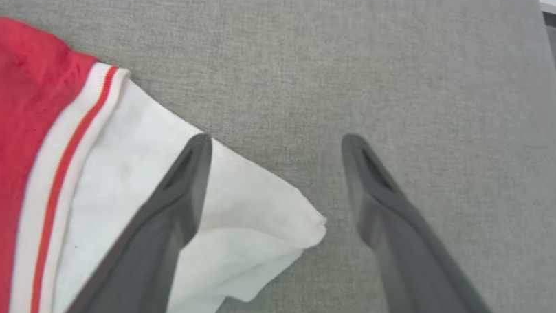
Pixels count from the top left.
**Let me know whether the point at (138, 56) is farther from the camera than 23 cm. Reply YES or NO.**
NO.

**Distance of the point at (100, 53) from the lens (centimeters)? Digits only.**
15.9

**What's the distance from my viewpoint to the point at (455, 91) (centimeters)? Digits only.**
21.2

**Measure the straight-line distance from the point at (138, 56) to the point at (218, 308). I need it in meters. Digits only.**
0.127

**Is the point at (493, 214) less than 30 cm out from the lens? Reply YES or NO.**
YES.

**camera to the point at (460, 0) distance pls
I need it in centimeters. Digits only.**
23.0

